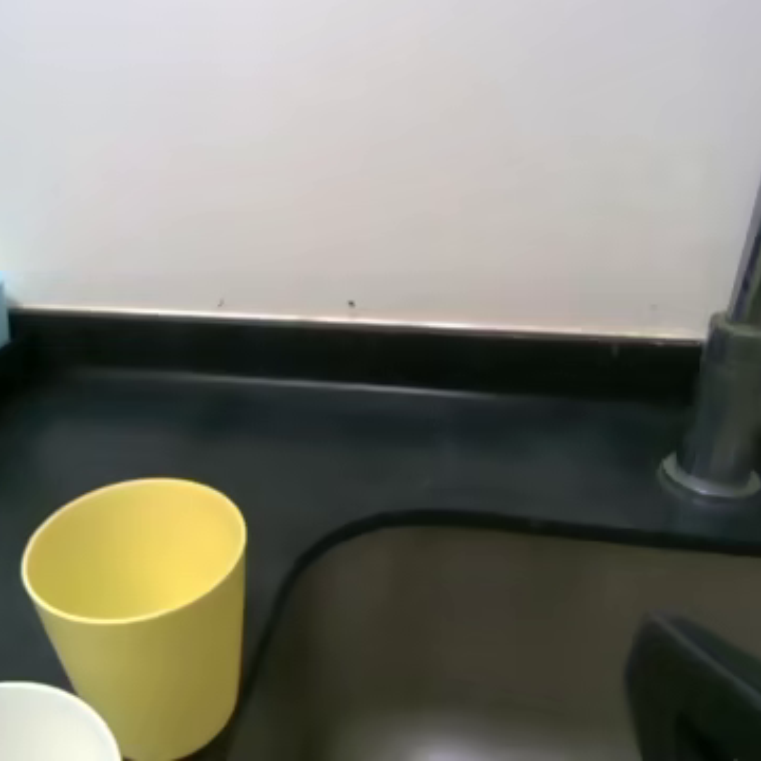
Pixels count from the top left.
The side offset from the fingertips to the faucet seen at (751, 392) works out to 0.239 meters right.
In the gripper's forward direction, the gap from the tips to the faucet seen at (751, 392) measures 0.254 meters.
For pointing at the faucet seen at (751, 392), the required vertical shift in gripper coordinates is down.
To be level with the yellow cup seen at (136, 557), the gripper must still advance 0.141 meters.
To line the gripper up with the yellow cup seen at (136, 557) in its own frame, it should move 0.065 meters left and 0.115 meters down.
